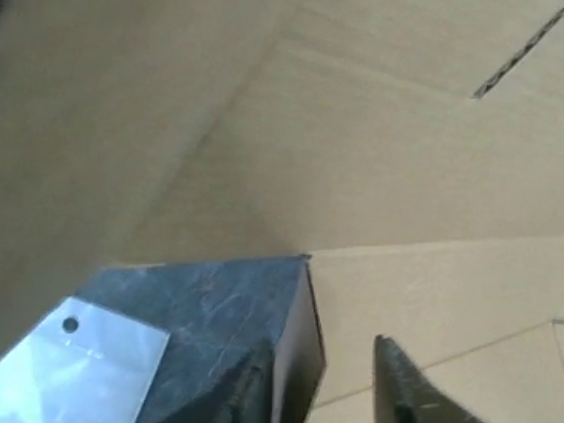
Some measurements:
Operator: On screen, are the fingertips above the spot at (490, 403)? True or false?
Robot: true
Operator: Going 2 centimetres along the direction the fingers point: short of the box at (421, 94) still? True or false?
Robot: true
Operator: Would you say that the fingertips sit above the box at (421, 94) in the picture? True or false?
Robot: false
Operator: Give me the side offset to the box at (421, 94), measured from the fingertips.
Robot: 23 millimetres right
